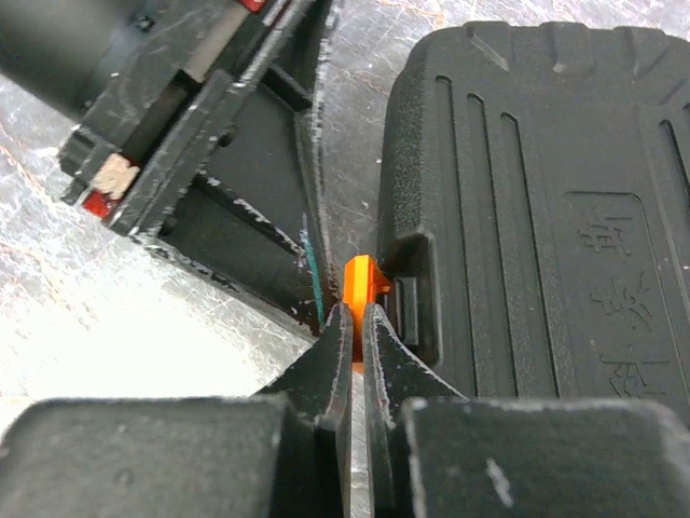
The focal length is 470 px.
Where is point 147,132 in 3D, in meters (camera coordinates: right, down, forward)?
(-0.051, -0.033, 0.123)

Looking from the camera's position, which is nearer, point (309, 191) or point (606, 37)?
point (309, 191)

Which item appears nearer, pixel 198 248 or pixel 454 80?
pixel 198 248

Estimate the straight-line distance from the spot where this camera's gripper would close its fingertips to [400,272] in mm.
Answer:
26

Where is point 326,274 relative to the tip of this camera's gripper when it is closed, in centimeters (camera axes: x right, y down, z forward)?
(-1.2, -1.2, 1.5)

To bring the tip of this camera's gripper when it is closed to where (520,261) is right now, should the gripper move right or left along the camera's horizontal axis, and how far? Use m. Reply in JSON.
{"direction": "right", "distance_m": 0.053}

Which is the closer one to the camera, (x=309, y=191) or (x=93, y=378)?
(x=309, y=191)

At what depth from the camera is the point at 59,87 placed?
12.7 centimetres

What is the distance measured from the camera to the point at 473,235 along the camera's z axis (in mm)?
154

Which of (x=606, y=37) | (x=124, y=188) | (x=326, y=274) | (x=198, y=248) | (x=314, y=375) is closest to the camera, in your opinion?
(x=314, y=375)

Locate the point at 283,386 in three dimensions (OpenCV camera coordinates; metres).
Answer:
(-0.011, 0.023, 0.083)

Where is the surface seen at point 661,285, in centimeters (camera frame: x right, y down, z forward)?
(10.4, 0.9, 14.7)

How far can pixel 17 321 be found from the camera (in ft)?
0.673

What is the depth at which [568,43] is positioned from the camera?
0.611 feet

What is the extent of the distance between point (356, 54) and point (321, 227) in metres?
0.149

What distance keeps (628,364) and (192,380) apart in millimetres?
163

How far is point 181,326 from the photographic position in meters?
0.205

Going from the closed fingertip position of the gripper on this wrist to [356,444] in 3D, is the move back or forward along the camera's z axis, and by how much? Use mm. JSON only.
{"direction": "back", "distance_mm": 68}

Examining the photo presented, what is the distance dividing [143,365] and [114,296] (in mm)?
35

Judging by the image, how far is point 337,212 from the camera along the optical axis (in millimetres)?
227

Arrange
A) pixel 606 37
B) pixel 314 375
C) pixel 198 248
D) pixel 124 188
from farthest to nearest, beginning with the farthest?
pixel 606 37 > pixel 198 248 > pixel 124 188 > pixel 314 375

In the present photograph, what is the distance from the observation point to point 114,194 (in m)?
0.114

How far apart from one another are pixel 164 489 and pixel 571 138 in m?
0.179

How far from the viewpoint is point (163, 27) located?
4.60 inches

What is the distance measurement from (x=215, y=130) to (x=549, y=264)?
11.0 centimetres

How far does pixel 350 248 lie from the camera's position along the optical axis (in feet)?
0.722

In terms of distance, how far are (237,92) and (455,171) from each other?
0.262ft
